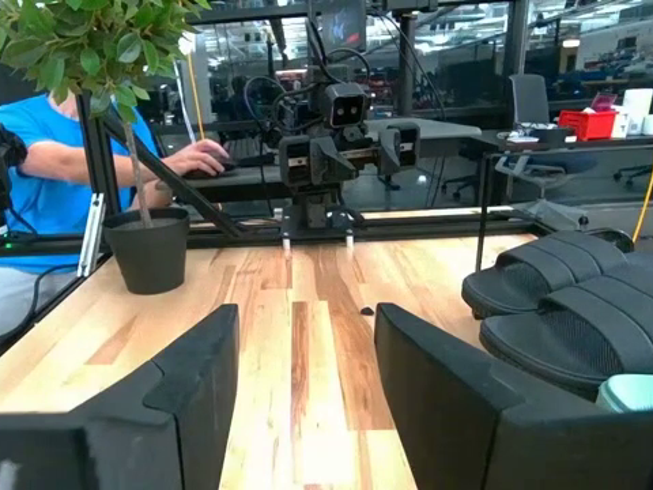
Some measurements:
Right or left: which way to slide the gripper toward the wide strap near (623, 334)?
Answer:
right
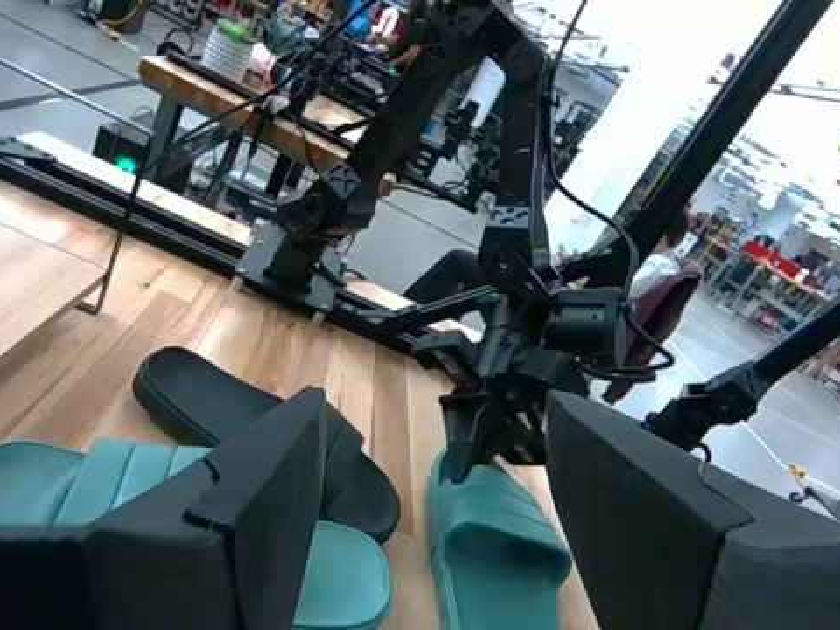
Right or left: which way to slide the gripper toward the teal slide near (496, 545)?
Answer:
right
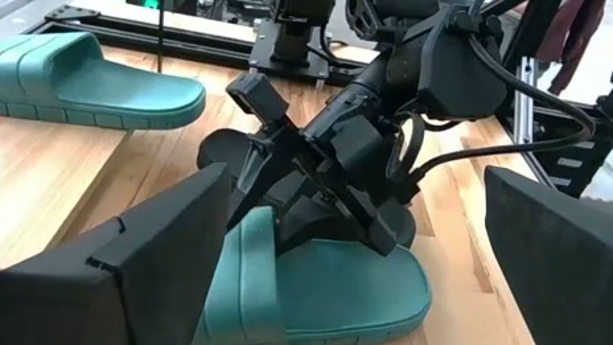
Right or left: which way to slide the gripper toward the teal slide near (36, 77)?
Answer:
left
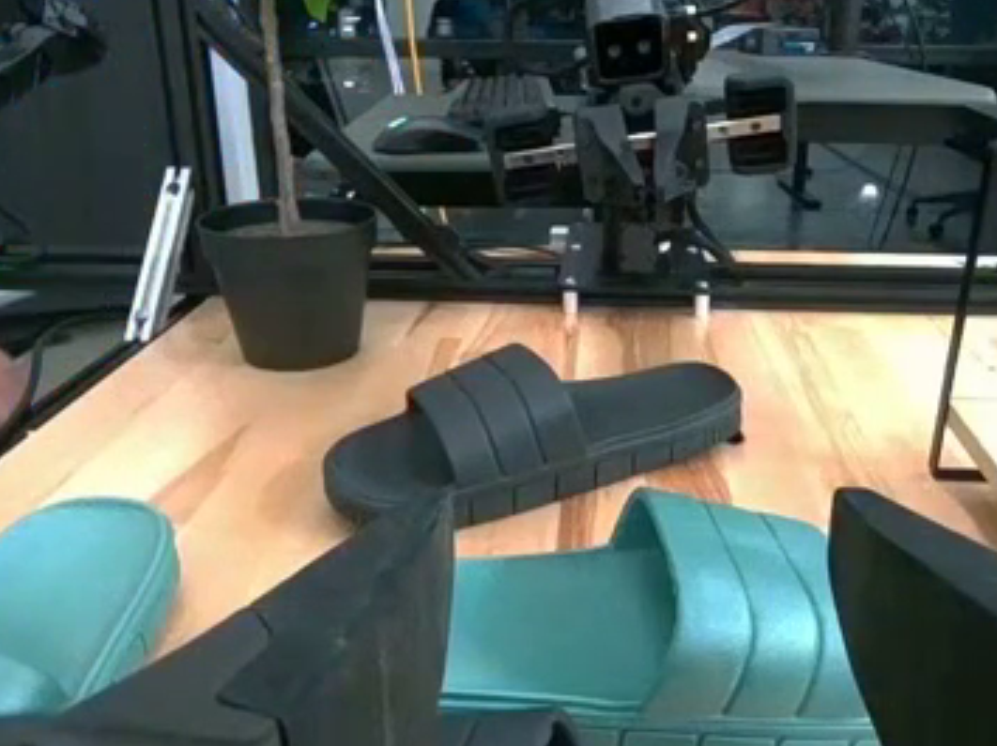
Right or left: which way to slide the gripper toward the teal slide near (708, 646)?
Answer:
right
